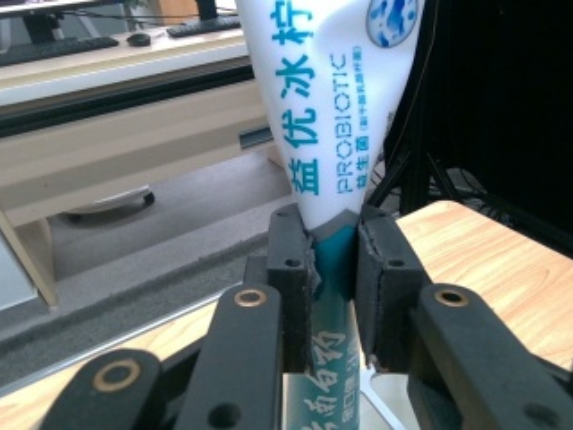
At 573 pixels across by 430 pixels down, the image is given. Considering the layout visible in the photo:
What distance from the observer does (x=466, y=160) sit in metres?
1.529

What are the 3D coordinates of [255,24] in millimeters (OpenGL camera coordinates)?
(-6, 37, -75)

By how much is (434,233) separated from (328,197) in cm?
47.1

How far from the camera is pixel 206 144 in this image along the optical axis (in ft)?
4.648

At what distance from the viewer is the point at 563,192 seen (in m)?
1.227

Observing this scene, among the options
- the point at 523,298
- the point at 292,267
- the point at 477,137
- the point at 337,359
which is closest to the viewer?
the point at 292,267

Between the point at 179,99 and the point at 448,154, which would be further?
the point at 448,154

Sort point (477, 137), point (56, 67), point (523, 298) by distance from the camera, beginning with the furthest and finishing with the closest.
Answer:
point (477, 137) → point (56, 67) → point (523, 298)

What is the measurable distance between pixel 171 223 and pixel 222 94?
0.675m

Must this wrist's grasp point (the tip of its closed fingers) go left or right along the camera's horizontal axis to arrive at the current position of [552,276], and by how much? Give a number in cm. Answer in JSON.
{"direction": "right", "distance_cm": 28.9}

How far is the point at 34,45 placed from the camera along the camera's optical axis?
1358 mm

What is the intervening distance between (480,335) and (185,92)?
990 mm

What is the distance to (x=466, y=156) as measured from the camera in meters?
1.521

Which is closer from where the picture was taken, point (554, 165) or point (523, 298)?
point (523, 298)

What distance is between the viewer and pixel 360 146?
3.32 inches

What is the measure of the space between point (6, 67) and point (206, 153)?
65.0 centimetres

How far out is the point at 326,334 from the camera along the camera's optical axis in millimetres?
98

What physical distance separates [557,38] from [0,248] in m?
1.749

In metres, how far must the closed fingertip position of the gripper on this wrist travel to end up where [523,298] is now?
0.391

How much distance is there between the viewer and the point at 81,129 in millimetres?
1188

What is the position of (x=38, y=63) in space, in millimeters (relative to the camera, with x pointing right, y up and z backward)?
(-759, 463, -1185)

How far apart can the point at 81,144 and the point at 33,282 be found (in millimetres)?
509

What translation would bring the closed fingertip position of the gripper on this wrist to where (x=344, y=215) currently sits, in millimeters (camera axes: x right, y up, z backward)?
(3, 7, 23)

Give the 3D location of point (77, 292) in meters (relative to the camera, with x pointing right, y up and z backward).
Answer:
(-0.762, -0.285, -1.417)

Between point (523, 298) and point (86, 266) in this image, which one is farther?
point (86, 266)

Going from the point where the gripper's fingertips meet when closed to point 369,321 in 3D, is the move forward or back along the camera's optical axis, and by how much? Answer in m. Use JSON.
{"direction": "back", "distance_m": 0.030}

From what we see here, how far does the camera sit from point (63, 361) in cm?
117.6
